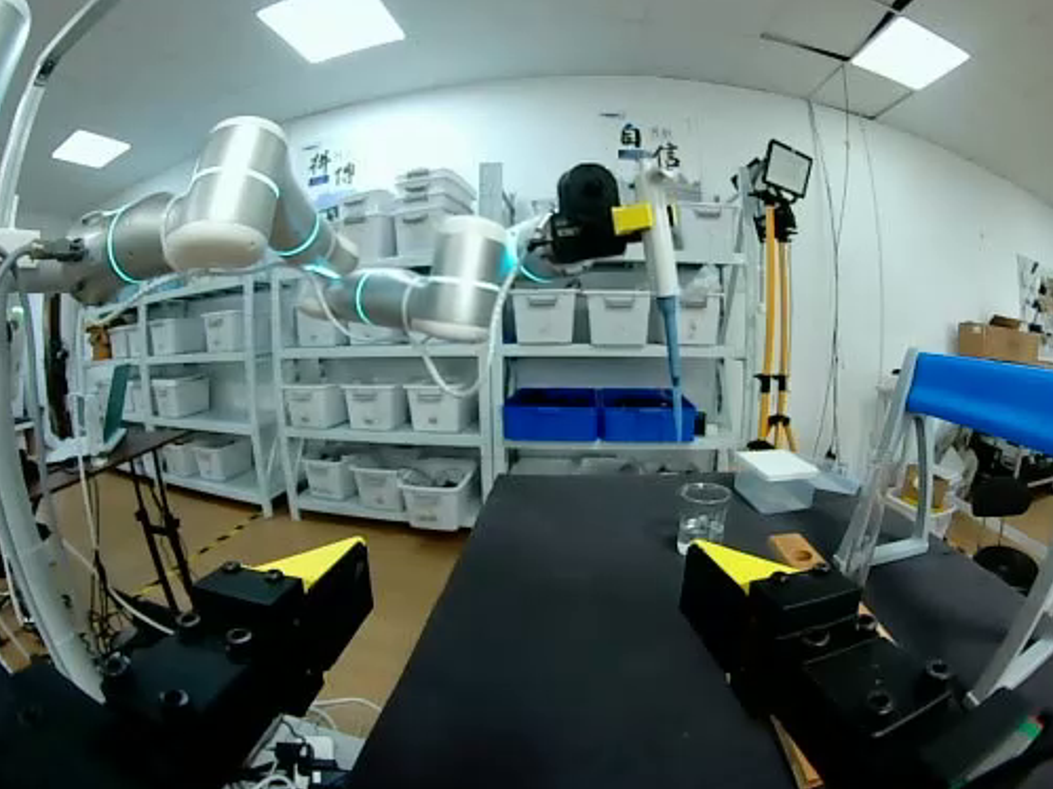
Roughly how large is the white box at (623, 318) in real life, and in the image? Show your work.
Actual size ≈ 24.1 cm
Edges: (589, 318), (646, 318)
Size in the image = 646 - 589 = 57 px
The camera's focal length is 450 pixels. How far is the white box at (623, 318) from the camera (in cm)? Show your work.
Distance from the camera = focal length · actual size / size in the image = 450 · 24.1 / 57 = 190.3 cm
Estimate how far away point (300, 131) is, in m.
2.457
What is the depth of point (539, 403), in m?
2.325
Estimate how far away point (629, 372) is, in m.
2.436
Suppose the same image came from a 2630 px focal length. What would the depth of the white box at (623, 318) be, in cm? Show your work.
Distance from the camera = focal length · actual size / size in the image = 2630 · 24.1 / 57 = 1112.0 cm
